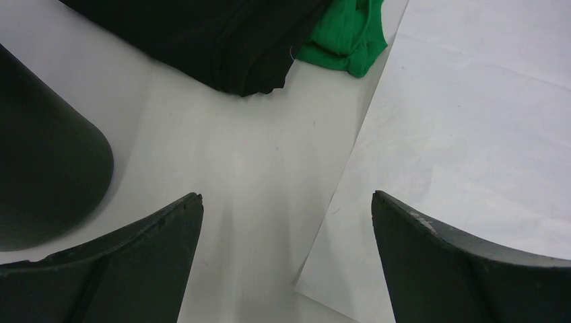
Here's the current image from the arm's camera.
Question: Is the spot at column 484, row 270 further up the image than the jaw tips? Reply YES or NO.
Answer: NO.

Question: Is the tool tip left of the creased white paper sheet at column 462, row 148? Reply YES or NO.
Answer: YES

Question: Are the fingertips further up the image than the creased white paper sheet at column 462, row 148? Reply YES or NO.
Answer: NO.

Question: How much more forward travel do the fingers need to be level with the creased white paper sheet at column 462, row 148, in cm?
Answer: 7.1 cm forward.

